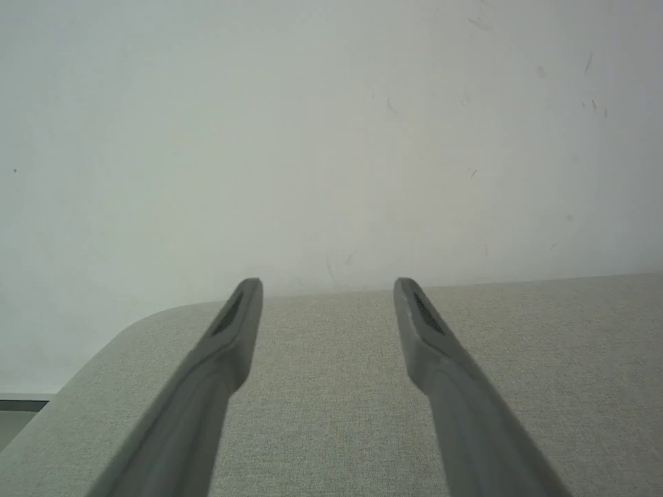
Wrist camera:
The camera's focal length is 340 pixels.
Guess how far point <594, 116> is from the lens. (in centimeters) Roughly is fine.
46

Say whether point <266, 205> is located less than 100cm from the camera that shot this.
Yes.

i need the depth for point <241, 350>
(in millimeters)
85

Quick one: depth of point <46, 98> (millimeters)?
520

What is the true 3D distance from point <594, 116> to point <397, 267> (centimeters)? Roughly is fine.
36

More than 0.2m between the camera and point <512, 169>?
Yes.

